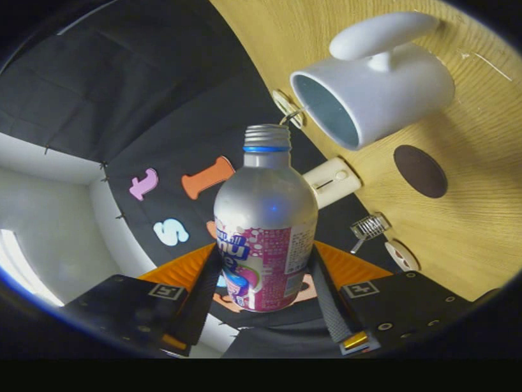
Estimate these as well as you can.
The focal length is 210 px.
The horizontal direction the bottle must move in the image to reach the white cup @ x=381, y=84 is right.
The way the white cup must go, vertically in the frame, to land at the bottle is down.
